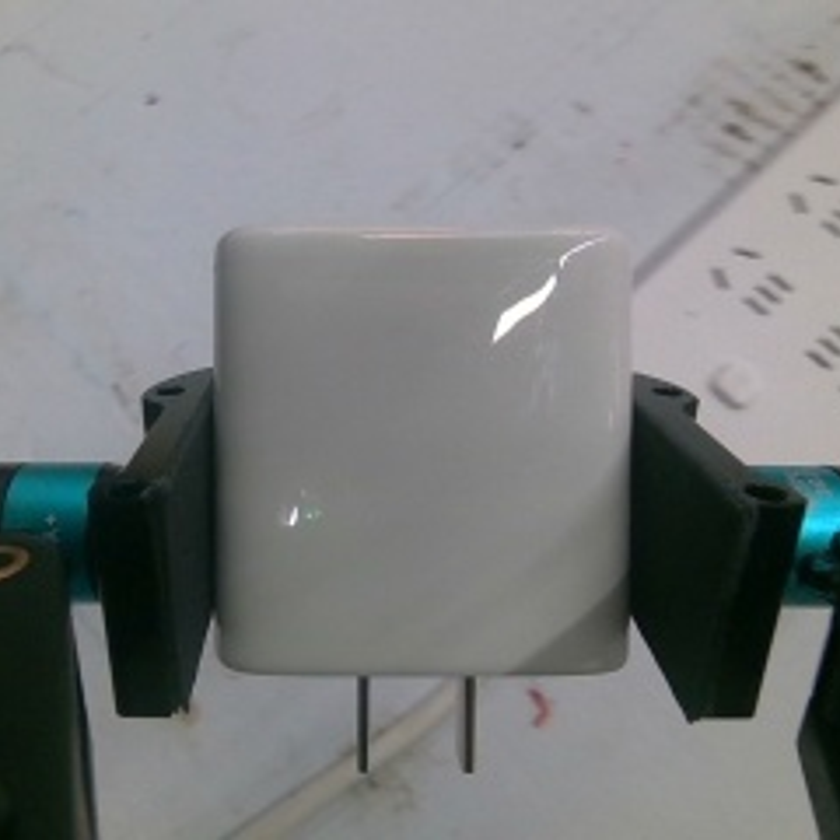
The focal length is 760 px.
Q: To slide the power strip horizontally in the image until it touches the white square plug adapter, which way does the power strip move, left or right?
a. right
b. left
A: b
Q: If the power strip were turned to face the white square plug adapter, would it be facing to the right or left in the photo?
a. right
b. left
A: b
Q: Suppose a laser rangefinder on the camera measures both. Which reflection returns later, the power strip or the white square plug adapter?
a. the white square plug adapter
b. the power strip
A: b
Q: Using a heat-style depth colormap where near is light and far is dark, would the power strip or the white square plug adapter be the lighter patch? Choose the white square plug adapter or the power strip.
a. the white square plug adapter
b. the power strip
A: a
